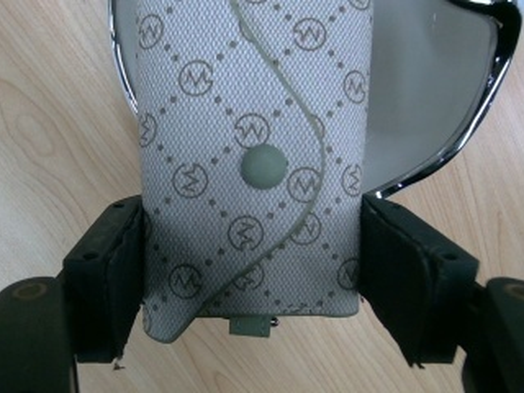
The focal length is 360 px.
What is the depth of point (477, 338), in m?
0.063
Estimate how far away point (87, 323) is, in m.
0.066
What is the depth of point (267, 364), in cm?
24.0
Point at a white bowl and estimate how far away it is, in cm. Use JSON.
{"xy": [424, 90], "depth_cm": 12.8}
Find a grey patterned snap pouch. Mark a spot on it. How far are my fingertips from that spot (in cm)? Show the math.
Where the fingertips would meet: at (250, 217), depth ≈ 11.2 cm
Grey patterned snap pouch: at (248, 154), depth ≈ 7.6 cm
Ahead = object depth − fingertip depth = 7.6 − 11.2 = -3.6 cm
Right of the fingertips ≈ -0.3 cm
Down from the fingertips ≈ -1.5 cm
Straight-line distance = √(ahead² + right² + down²) = √((-3.6)² + (-0.3)² + (-1.5)²) = 3.9 cm
